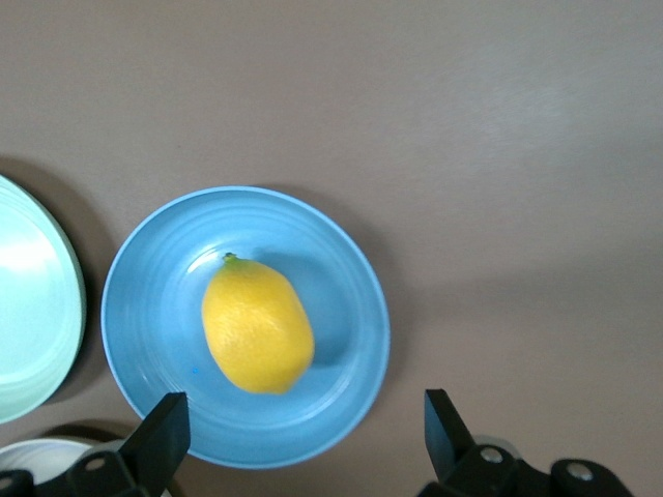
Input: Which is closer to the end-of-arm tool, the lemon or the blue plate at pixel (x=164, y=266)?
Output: lemon
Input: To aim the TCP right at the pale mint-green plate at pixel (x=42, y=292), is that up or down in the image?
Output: up
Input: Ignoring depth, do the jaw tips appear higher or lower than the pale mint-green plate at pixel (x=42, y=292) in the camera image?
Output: lower
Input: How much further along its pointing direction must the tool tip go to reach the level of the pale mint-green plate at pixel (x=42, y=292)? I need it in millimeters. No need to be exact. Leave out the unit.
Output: 136
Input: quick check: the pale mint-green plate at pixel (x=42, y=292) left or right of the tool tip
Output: left
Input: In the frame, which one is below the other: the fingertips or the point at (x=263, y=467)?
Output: the point at (x=263, y=467)
